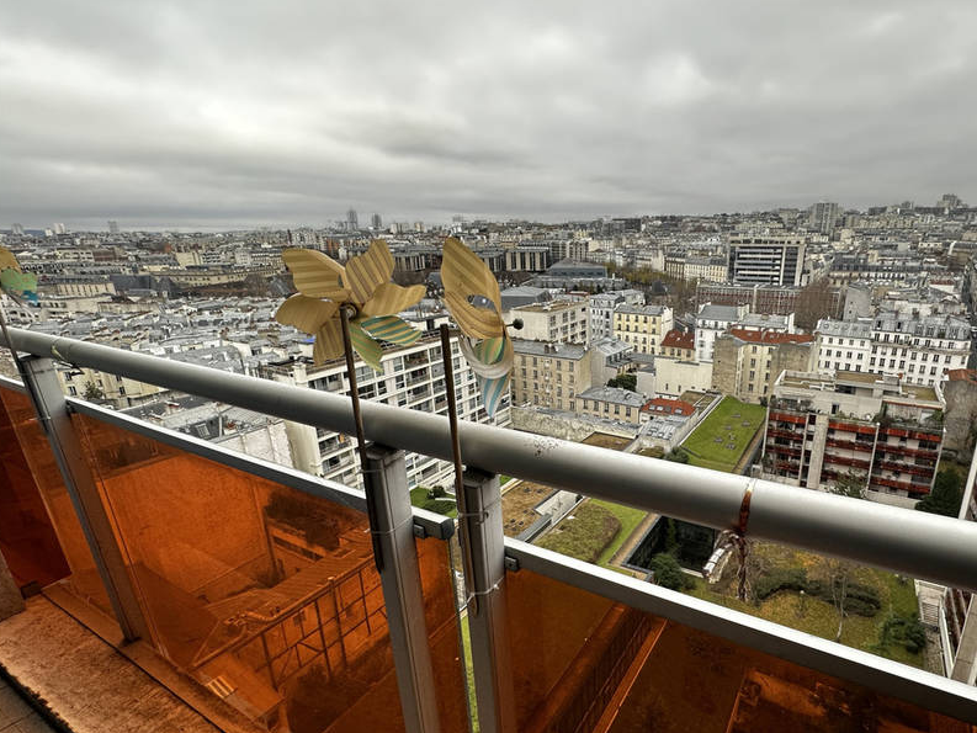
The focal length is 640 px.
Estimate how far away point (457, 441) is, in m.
0.96
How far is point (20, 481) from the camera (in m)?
2.16
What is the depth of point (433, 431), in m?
1.01
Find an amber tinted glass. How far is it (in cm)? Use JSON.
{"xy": [283, 614], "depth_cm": 146.6}
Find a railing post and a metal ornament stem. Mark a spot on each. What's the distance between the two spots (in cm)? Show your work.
Railing post: pixel (408, 642), depth ≈ 123.2 cm
Metal ornament stem: pixel (460, 471), depth ≈ 97.6 cm
Gap in the image plane ≈ 38.9 cm
Depth gap = 123.2 − 97.6 = 25.6 cm
Total distance = √(gap in the image plane² + depth gap²) = √(38.9² + 25.6²) = 46.6 cm
